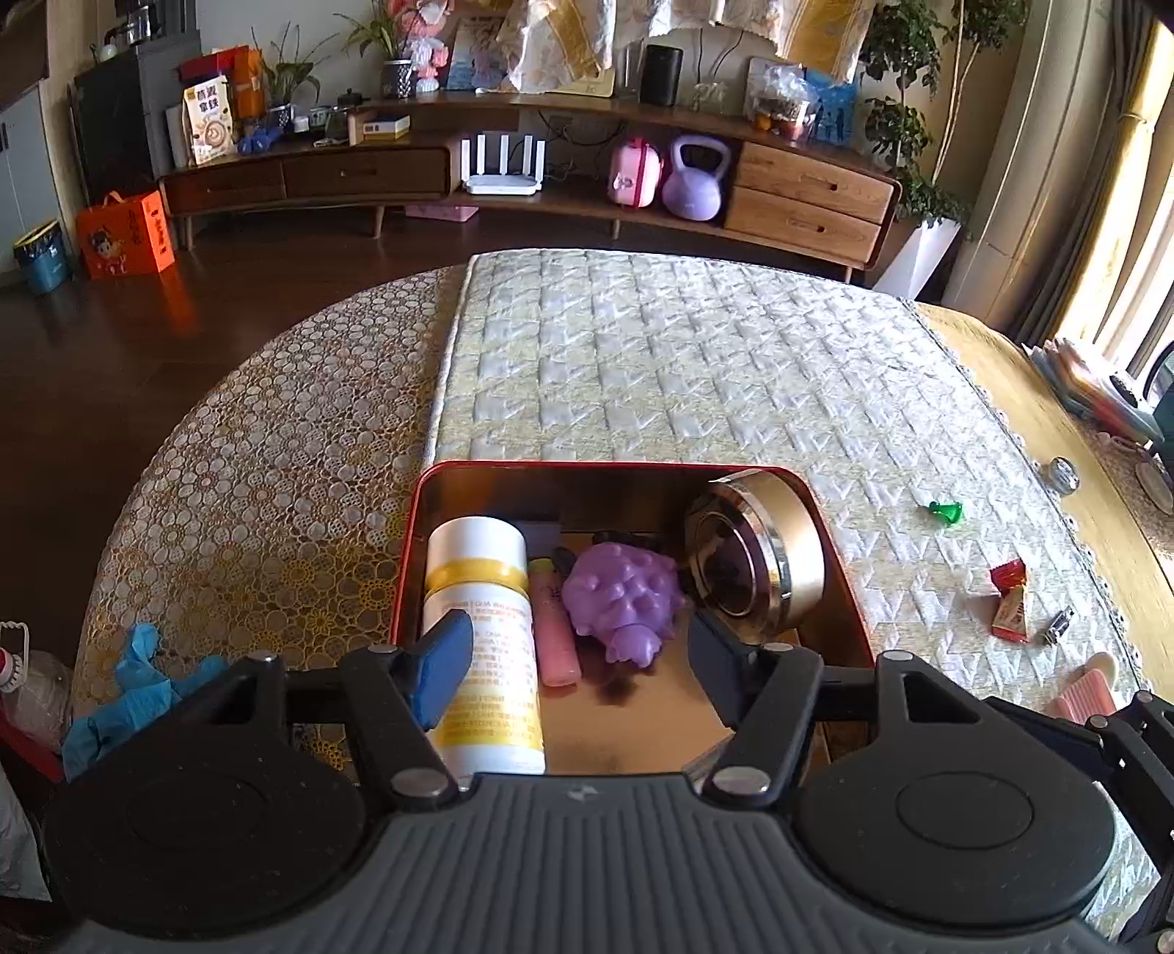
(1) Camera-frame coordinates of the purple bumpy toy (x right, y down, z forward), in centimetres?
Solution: [1.6, 4.2, 21.4]
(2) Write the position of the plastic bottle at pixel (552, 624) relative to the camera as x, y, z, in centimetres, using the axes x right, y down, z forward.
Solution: [-1.2, 5.8, 23.1]
